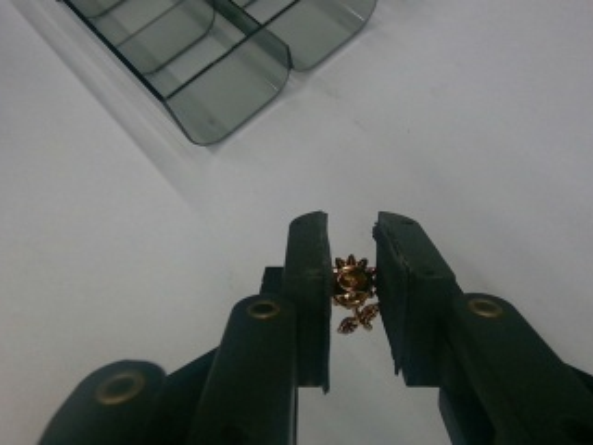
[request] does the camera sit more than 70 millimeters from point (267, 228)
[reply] yes
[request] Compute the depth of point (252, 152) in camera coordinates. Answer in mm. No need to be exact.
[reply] Point (252, 152) is at a depth of 194 millimeters.
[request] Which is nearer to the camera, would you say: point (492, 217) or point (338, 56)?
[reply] Of point (492, 217) and point (338, 56), the shallower in depth is point (492, 217).
